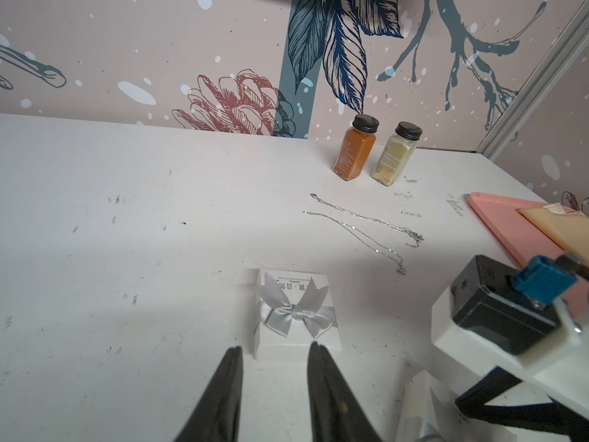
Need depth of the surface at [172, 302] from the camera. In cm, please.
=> Its depth is about 24.7 cm.
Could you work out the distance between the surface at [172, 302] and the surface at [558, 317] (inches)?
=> ~11.0 in
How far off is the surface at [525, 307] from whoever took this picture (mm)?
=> It's about 124 mm away.
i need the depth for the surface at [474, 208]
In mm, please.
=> Estimated at 510 mm.
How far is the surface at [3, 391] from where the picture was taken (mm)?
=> Depth: 170 mm.
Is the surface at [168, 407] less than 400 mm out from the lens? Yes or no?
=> yes
